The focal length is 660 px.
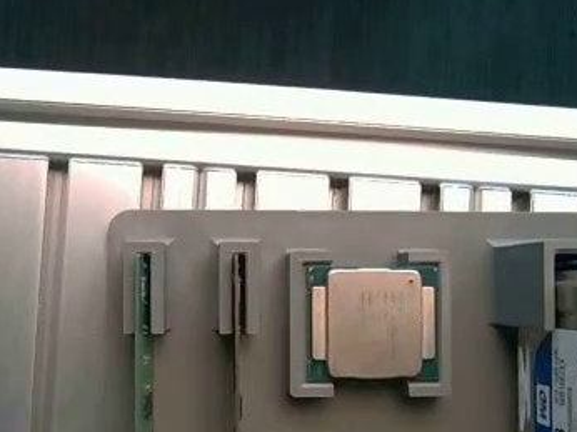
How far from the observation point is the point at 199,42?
114.9 cm

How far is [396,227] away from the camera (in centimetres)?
28.3

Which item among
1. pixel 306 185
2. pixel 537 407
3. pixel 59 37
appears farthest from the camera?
pixel 59 37

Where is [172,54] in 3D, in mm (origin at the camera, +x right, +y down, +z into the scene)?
(-201, -277, 1138)

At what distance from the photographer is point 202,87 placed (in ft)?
0.934

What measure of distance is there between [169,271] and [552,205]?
0.554ft

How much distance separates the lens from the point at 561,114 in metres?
0.307

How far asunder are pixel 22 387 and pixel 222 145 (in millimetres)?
132

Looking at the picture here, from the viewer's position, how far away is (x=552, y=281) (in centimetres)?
24.9

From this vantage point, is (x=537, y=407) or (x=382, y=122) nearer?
(x=537, y=407)

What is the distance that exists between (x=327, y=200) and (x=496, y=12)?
1.087 meters

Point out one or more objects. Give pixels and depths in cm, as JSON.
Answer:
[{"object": "ram", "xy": [237, 411], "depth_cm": 25.5}]

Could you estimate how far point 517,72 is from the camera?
124.2cm

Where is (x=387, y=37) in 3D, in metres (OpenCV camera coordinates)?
(0.171, -0.312, 1.209)

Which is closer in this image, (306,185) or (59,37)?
(306,185)

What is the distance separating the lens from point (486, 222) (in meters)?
0.290

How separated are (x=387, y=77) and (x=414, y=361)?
989 millimetres

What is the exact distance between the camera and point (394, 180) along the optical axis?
0.293 metres
